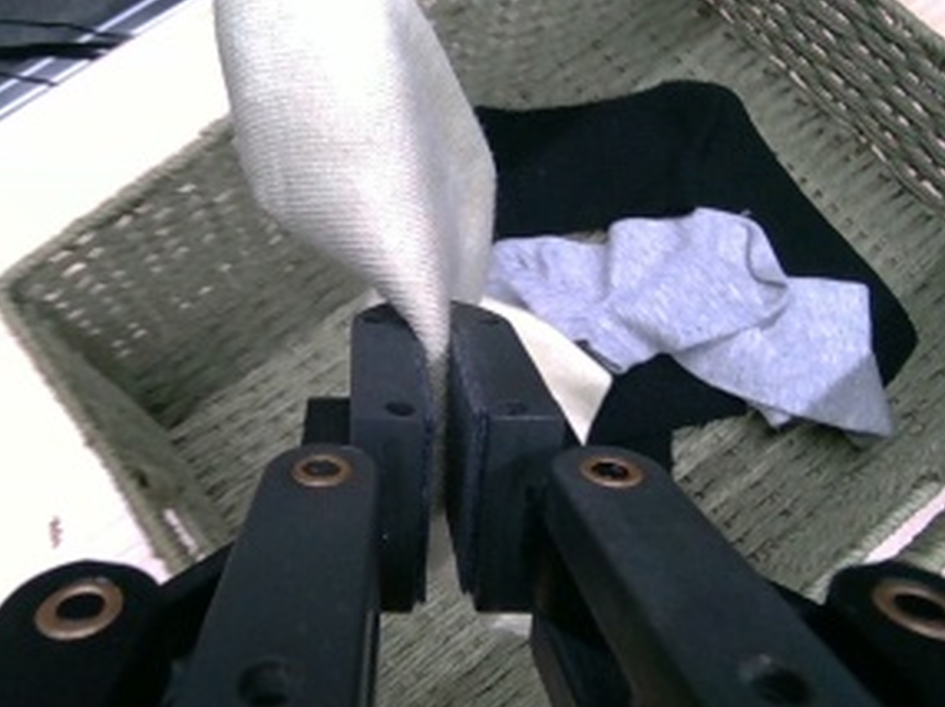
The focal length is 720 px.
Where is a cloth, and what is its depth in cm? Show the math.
Position in the image: (682, 289)
Edge pixels: (525, 241), (869, 358)
Size in the image = sqrt((869 - 525)**2 + (358 - 241)**2) = 363 px
Actual size ~ 16.3 cm
Depth = focal length * actual size / size in the image = 720 * 16.3 / 363 = 32.3 cm
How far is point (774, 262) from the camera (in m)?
0.340
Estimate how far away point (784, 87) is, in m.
0.385
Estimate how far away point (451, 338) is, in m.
0.110
